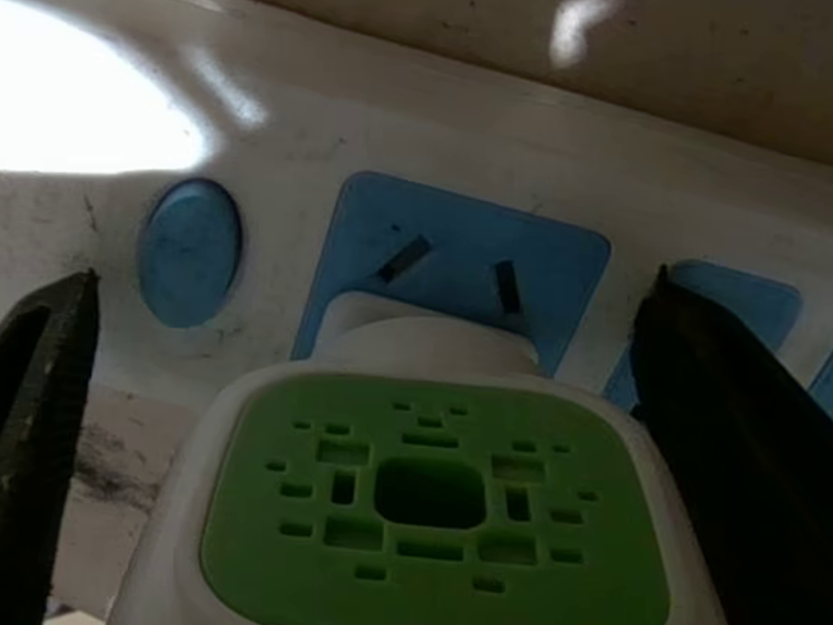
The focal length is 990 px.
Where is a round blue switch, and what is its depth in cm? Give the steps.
Pixel: (188, 238)
Opposite edges: (139, 253), (241, 253)
Apparent span = 241 - 139 = 102 px
True span ~ 1.4 cm
Depth = focal length * true span / apparent span = 990 * 1.4 / 102 = 13.6 cm
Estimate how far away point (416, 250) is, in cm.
12.7
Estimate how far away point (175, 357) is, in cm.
13.9
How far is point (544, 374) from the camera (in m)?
0.133
